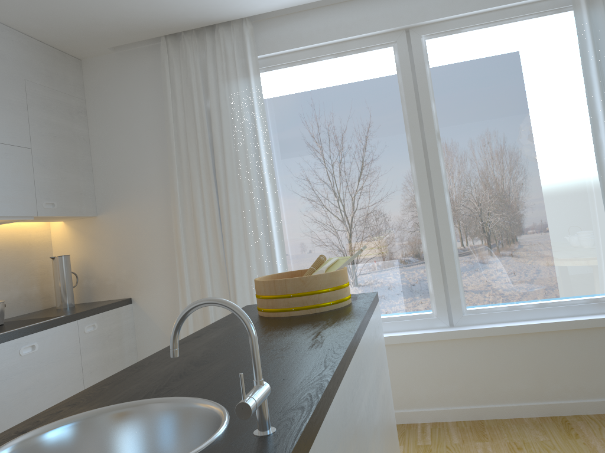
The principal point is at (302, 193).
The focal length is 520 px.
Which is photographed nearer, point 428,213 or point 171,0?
point 171,0

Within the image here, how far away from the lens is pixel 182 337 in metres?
3.46

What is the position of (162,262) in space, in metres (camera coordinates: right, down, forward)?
(-0.96, 0.48, 3.61)

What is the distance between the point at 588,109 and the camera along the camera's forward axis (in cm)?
305

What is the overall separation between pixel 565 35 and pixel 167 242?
289cm

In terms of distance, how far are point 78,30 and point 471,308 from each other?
3.04m

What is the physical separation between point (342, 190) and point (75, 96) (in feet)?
6.54

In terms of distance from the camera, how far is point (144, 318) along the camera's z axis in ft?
11.9

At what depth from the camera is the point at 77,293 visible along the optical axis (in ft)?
12.3

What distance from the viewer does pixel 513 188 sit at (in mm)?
3228

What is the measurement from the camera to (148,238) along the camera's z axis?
12.0 feet

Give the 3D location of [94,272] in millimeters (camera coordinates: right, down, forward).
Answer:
(-1482, 560, 3720)

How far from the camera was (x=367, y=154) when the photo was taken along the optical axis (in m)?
3.43

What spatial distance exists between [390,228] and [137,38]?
2.14 meters

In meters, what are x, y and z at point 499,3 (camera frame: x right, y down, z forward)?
(1.21, -1.16, 3.20)

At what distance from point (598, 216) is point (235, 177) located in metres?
2.24

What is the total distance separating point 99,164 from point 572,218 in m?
3.16

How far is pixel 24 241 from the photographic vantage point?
11.6 ft

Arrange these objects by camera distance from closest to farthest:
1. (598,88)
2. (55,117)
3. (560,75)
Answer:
(598,88)
(560,75)
(55,117)

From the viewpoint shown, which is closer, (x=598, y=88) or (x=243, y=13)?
(x=598, y=88)

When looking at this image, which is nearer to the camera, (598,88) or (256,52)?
(598,88)

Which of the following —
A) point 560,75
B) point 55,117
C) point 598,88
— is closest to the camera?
point 598,88

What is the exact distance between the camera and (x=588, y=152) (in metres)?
3.15
